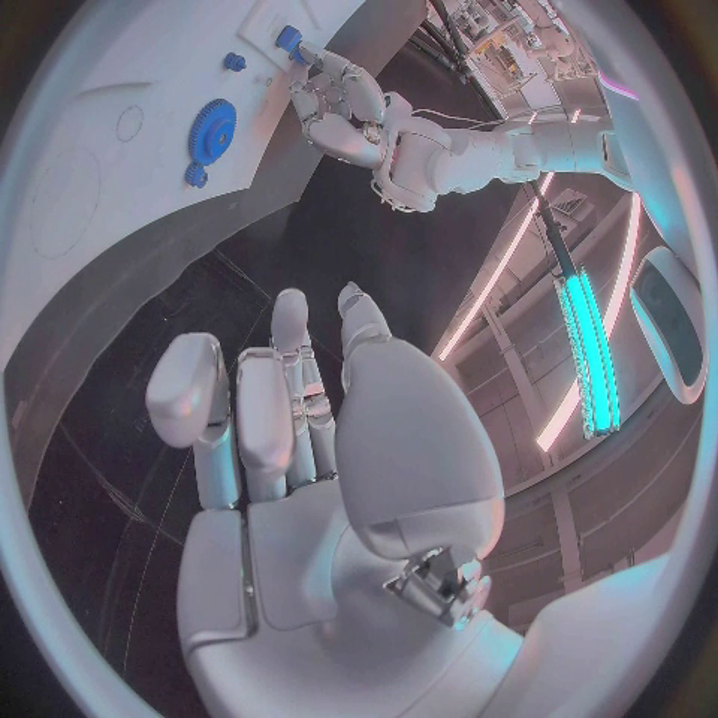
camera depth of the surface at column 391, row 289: 39.0 in
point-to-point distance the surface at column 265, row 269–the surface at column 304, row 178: 15.4 in
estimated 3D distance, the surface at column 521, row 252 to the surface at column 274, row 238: 132.4 in
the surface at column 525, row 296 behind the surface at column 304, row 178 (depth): 56.3 in
